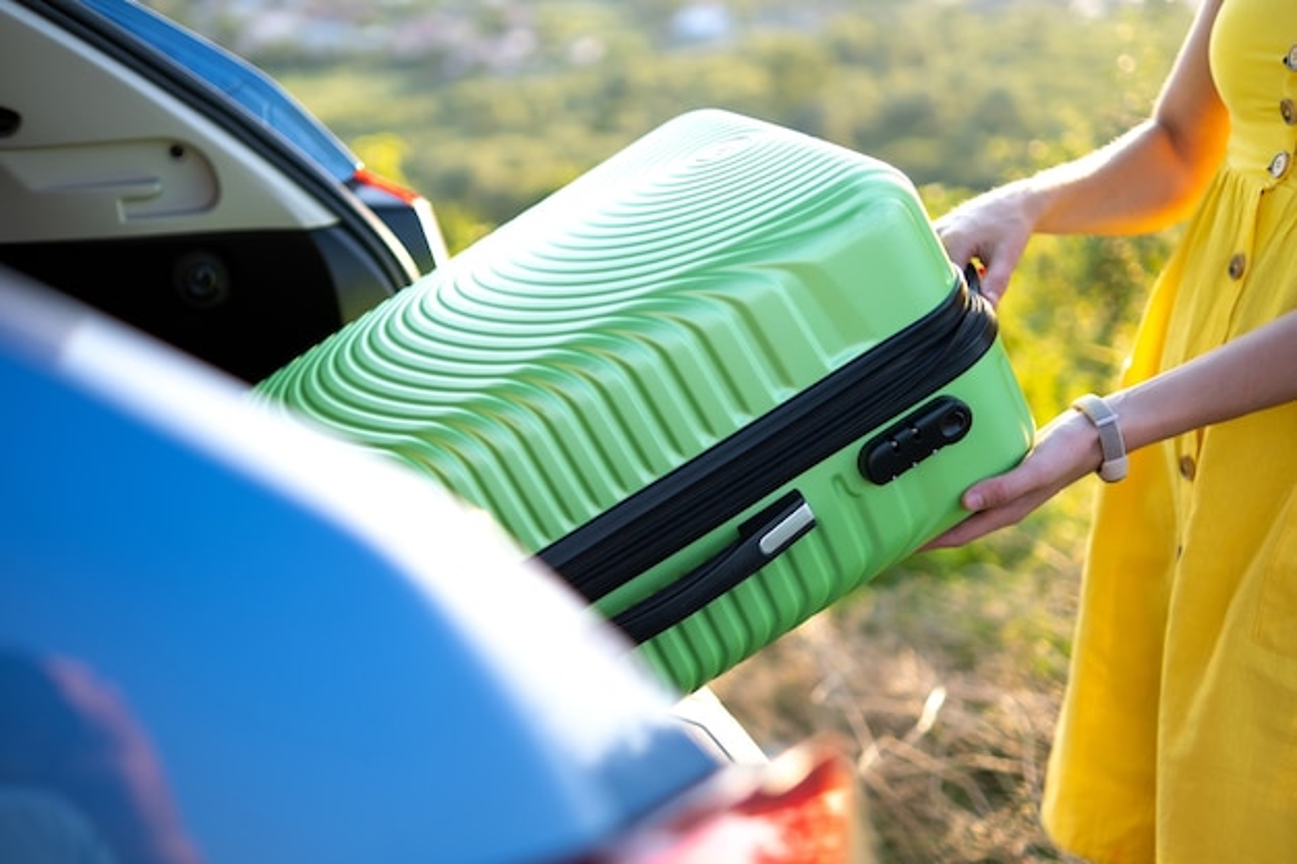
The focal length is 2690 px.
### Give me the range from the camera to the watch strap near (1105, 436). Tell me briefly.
Close to 1.89m.

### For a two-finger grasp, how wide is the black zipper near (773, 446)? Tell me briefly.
Best guess: 0.04m.

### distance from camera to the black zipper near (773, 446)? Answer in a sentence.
I'd estimate 1.80m.

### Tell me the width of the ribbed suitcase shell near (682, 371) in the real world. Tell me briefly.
Roughly 0.50m.

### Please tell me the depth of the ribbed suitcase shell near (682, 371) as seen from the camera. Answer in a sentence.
It's 1.77m away.

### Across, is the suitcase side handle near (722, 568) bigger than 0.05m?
nope

